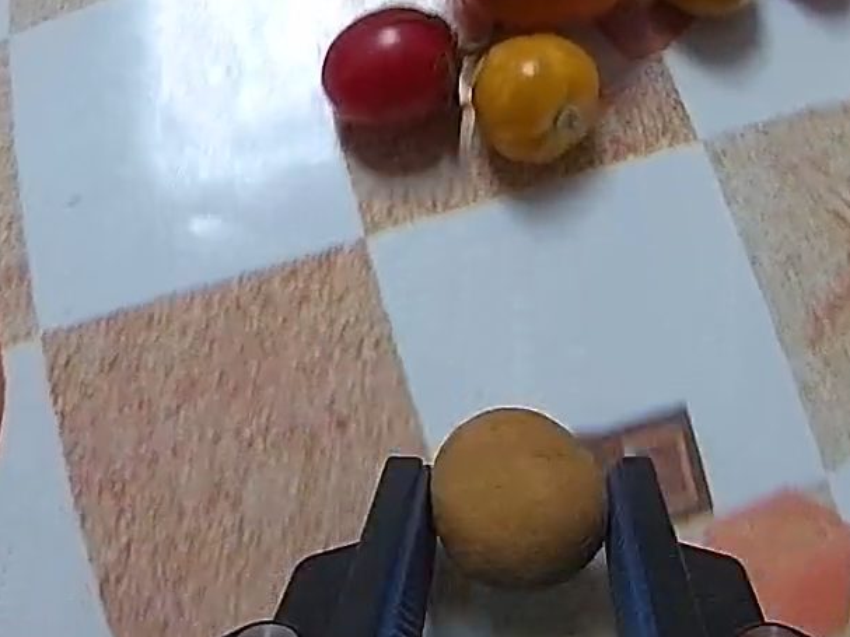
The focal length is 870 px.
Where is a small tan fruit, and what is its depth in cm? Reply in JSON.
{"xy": [517, 496], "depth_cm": 11.0}
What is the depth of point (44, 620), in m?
0.128
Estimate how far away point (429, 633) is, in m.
0.133
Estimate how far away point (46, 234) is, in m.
0.147
